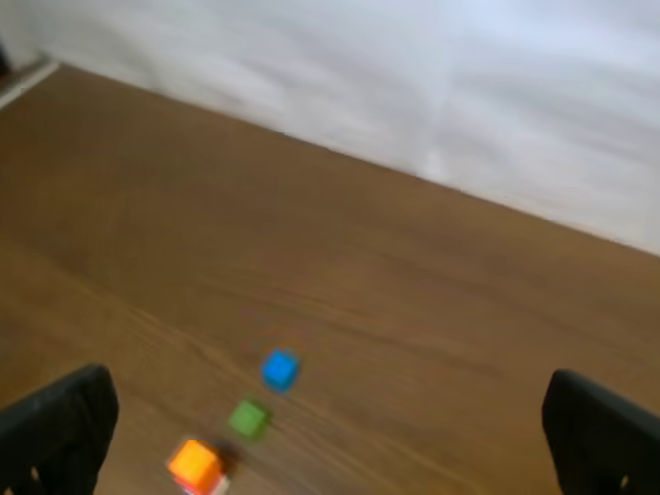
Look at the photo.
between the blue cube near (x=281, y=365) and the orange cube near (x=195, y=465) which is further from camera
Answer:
blue cube
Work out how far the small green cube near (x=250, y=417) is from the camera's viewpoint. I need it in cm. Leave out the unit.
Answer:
41.2
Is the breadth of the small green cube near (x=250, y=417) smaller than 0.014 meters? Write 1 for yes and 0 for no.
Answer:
0
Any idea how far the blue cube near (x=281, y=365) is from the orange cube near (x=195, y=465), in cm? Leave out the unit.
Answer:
13.5
